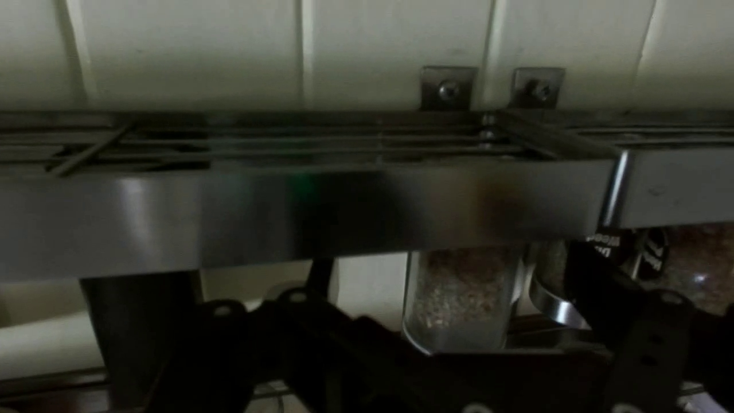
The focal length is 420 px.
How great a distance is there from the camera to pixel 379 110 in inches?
7.34

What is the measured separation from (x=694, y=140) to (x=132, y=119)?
0.218m

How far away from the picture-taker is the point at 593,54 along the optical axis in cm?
20.1

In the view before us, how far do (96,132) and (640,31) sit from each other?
9.59 inches

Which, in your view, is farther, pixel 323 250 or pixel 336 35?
pixel 336 35

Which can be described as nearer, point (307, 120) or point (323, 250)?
point (323, 250)

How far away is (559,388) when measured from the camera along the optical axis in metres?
0.085

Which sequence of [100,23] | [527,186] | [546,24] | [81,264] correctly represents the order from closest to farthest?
[81,264] → [527,186] → [100,23] → [546,24]

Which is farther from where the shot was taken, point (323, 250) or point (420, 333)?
point (420, 333)

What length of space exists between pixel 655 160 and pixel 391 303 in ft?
0.475

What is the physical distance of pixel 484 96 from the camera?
0.638 ft

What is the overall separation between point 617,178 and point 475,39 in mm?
91

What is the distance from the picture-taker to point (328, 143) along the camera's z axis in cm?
16.7

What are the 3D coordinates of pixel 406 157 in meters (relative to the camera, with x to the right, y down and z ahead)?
(0.013, -0.018, 0.150)

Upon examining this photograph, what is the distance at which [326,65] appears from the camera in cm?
17.5

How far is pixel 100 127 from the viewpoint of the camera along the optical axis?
161mm

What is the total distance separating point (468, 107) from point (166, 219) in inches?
5.55

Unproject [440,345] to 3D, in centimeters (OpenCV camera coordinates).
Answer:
(2.8, 5.5, 16.9)

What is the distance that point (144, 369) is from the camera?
154 mm

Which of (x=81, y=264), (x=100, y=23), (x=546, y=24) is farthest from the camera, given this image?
(x=546, y=24)

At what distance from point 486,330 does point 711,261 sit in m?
0.092

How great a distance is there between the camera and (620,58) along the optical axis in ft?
0.672

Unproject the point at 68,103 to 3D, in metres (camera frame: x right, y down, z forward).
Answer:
(-0.114, -0.040, 0.159)
